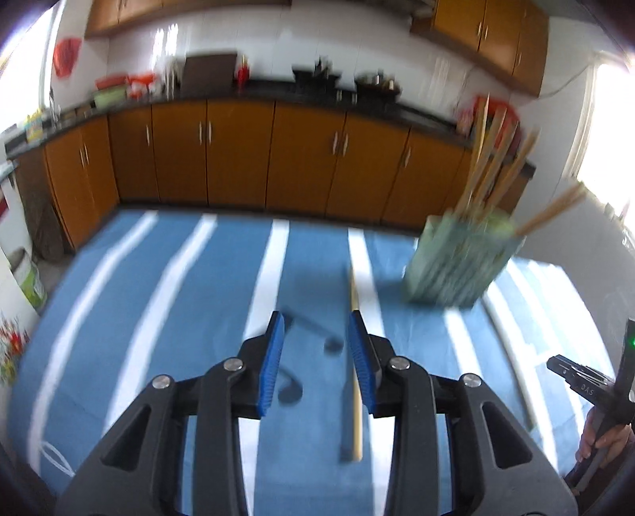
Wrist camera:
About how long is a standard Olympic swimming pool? A standard Olympic swimming pool is 50 metres long.
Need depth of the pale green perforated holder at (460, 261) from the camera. 254 mm
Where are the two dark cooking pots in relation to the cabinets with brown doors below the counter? The pots are on the dark countertop above those cabinets.
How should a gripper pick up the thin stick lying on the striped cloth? Close the jaws gently across its narrow width near the middle and lift it straight up.
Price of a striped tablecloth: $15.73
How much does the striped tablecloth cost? The striped tablecloth costs $15.73.
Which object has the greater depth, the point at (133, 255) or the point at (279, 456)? the point at (133, 255)
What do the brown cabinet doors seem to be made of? Wood or a wood-look material
